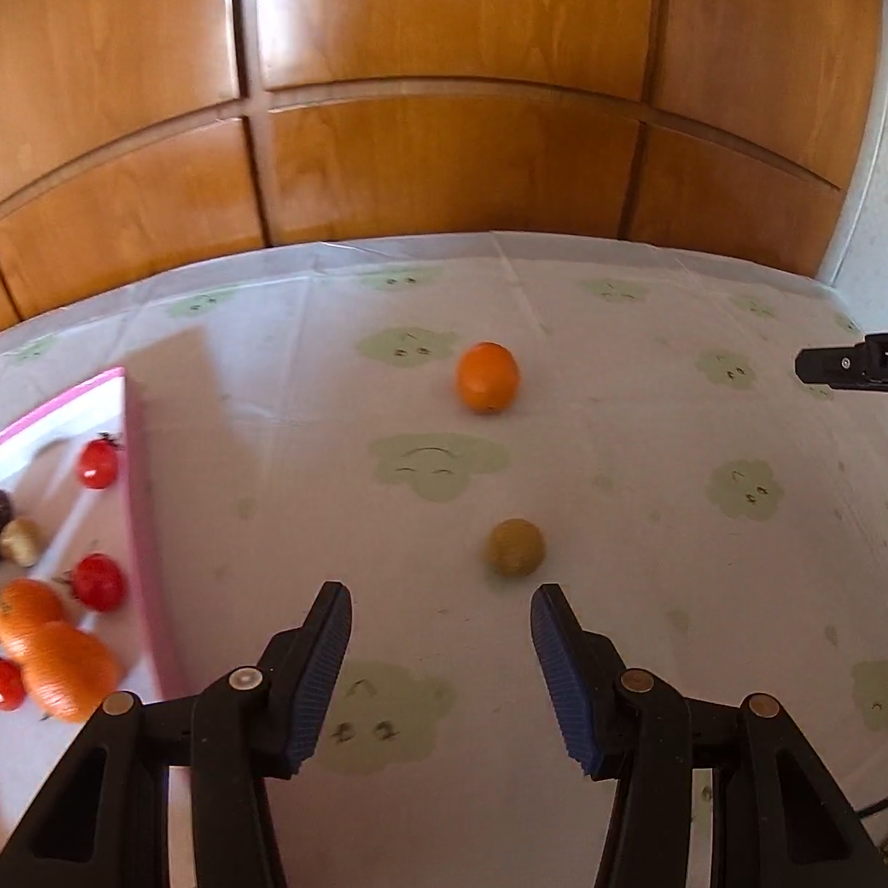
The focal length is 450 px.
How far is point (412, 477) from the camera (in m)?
0.215
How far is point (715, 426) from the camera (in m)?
0.246
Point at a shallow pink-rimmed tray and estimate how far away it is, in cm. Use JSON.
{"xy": [141, 477], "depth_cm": 19.7}
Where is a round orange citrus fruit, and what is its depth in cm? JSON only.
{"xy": [488, 378], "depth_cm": 22.8}
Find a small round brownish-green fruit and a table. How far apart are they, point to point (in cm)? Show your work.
Small round brownish-green fruit: at (516, 546), depth ≈ 17.2 cm
Table: at (625, 434), depth ≈ 23.8 cm
Gap across the image ≈ 9.1 cm
Depth gap = 23.8 - 17.2 = 6.6 cm
Distance = √(gap across the image² + depth gap²) = √(9.1² + 6.6²) = 11.2 cm
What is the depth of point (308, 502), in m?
0.203
